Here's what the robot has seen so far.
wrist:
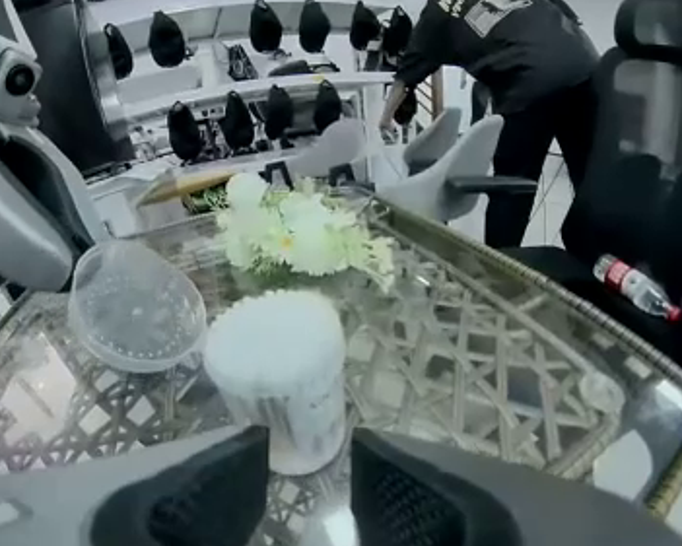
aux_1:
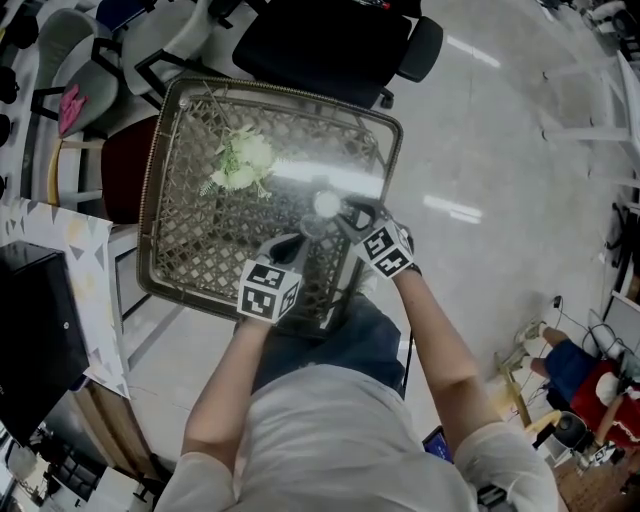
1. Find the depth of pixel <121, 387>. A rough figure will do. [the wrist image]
About 185 millimeters.
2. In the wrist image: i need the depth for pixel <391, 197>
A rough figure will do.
Close to 731 millimeters.
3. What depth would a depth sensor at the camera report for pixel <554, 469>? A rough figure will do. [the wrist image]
That's 119 millimeters.
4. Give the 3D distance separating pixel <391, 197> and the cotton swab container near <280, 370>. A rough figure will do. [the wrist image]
Looks like 693 millimeters.
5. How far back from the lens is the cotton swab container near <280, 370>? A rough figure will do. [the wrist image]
92 millimeters or so.
